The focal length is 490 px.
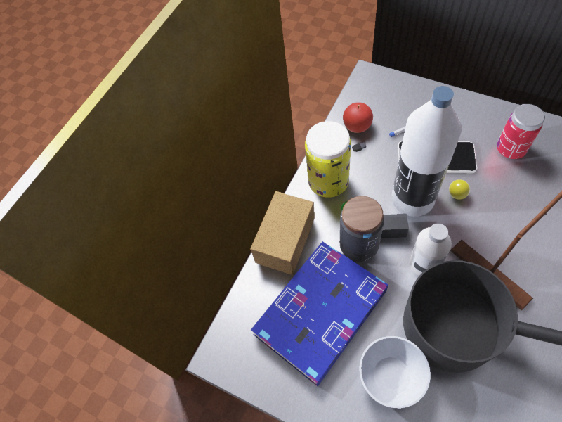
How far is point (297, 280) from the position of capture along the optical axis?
0.904 m

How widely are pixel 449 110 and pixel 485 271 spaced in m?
0.280

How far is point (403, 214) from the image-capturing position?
3.095ft

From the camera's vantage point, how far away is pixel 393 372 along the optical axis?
33.04 inches

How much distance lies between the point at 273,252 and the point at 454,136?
0.369 metres

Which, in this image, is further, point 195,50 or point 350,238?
point 195,50

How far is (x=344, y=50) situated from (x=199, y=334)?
4.283 ft

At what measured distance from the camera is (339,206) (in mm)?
1009

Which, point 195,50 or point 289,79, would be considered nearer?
point 195,50

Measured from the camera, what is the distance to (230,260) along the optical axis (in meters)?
1.517

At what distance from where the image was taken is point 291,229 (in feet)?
3.007

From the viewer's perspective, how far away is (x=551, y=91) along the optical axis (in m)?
1.185

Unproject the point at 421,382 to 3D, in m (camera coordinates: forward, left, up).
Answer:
(0.808, -0.234, -0.284)

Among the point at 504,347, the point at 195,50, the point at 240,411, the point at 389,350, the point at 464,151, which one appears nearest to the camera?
the point at 504,347

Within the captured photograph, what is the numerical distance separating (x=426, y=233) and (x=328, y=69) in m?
1.331

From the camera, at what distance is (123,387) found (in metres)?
1.474

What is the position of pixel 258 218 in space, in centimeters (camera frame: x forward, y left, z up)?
(161.6, 7.3, -2.4)

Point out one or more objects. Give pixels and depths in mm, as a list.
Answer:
- jar [328, 158]: 897 mm
- book [319, 311]: 871 mm
- box [283, 233]: 915 mm
- bowl [395, 372]: 839 mm
